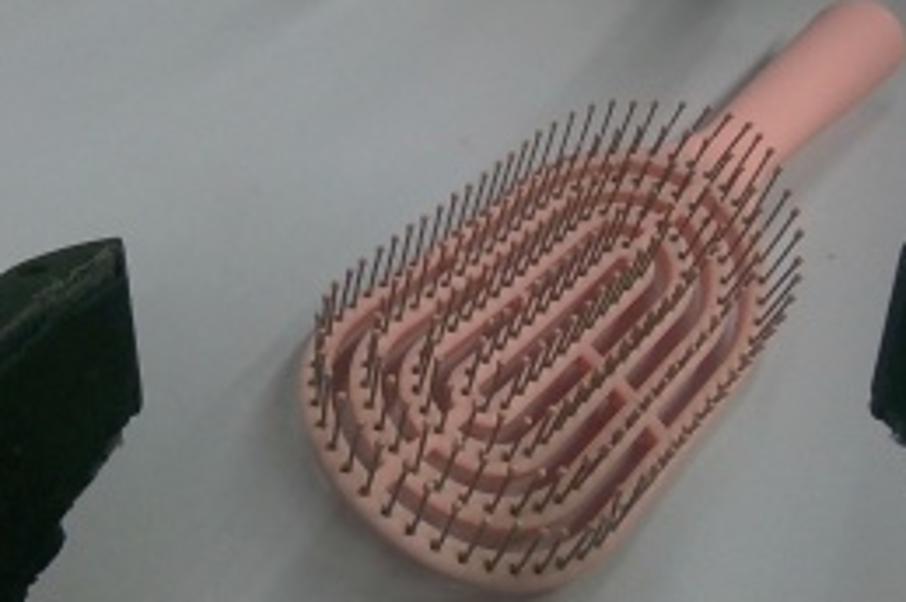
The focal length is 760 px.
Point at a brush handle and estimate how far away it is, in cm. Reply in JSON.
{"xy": [841, 54], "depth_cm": 22.7}
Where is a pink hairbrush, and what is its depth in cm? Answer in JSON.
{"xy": [543, 334], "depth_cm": 16.6}
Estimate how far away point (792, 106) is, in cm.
21.2
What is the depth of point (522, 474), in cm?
14.6
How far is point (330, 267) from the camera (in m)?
0.181
